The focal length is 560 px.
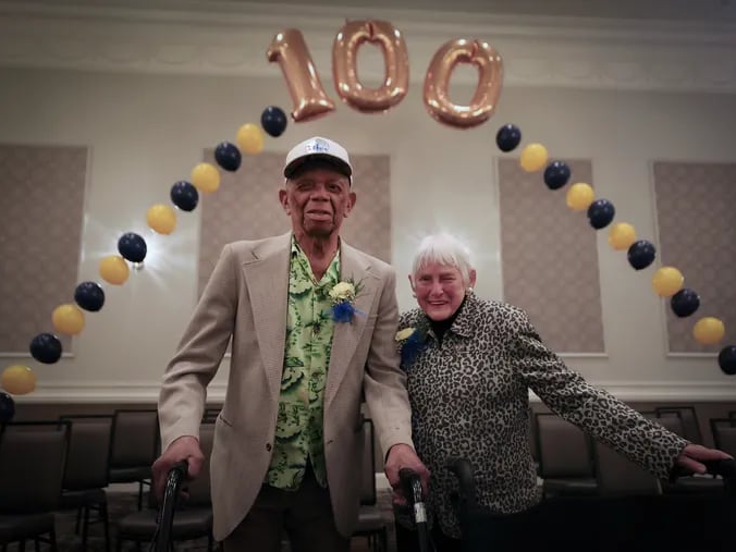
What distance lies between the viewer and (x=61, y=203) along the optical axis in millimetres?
6088

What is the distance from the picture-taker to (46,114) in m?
6.24

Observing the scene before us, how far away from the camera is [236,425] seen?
4.88ft

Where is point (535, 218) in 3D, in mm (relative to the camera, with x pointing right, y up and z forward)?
(1924, 665, 6422)

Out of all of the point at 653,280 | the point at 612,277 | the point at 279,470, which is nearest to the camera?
the point at 279,470

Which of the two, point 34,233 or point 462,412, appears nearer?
point 462,412

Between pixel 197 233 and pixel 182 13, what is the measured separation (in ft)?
8.21

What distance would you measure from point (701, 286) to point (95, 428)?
6.39 m

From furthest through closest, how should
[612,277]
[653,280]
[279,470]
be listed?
[612,277], [653,280], [279,470]

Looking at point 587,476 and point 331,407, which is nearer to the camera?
point 331,407

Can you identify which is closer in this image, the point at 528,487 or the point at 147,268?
the point at 528,487

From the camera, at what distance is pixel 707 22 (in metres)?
6.54

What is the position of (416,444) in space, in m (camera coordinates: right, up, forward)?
(0.15, -0.53, 1.74)

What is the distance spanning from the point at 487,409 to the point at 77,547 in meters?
3.51

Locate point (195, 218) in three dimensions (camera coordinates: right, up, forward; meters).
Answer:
(-1.90, 0.64, 6.15)

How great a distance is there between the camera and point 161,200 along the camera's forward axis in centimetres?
622

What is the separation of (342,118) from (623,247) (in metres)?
3.37

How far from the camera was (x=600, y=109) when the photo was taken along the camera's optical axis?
6.75 m

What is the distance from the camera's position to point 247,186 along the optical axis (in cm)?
625

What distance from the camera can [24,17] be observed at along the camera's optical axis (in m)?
6.19

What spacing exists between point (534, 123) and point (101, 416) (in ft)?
18.2

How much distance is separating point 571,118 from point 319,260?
5957 mm

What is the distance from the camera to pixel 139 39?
6.41m
